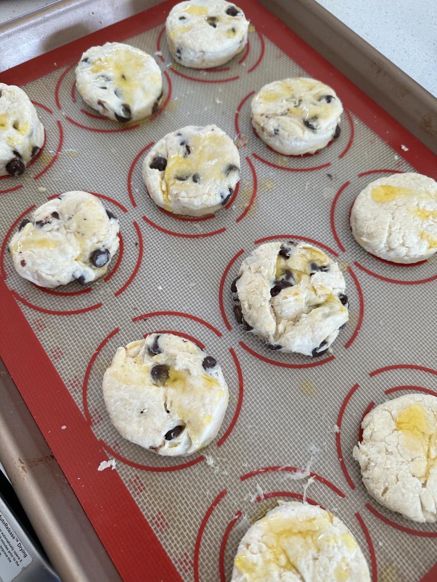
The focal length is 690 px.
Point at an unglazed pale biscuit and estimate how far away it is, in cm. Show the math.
Location: (166, 394)
Opposite edges: (114, 357), (217, 431)
Size in pixels = sqrt((217 - 114)^2 + (431 - 357)^2) = 127 px
Physical size: about 6.2 cm
Depth = focal length * physical size / size in pixels = 690 * 6.2 / 127 = 33.7 cm
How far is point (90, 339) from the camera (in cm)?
36.2
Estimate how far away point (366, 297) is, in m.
0.381
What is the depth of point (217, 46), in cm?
43.1
